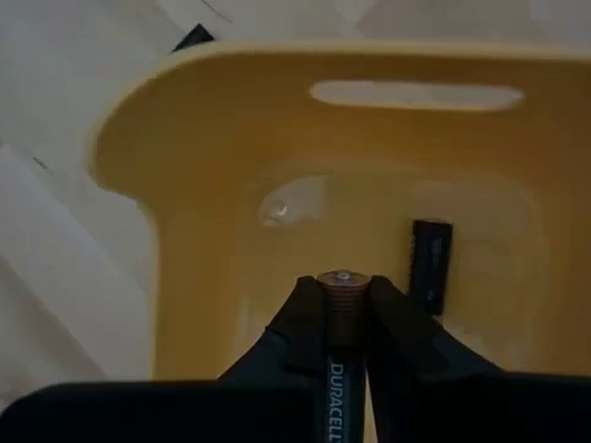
(1) How distant is the spot at pixel (46, 342) from the spot at pixel (527, 241) in m? Roughly is fine. Digits only.
Solution: 0.21
(2) Give me the range from the camera to the spot at pixel (527, 241). Measure in m. Roughly is fine. Digits only.
Solution: 0.15
(3) Between the spot at pixel (568, 345) and the spot at pixel (41, 287), how far is it in m? Roughly is fine. Digits only.
Solution: 0.22
(4) the camera and the spot at pixel (46, 342) more than 0.3 m apart? (yes/no)
Solution: No.
(5) What's nearer the camera in this picture, the spot at pixel (350, 358) or the spot at pixel (41, 287)?
Solution: spot at pixel (350, 358)
(6) Give me the range from the camera to the spot at pixel (411, 313). Measure in m. Roughly is fine. Digits only.
Solution: 0.08
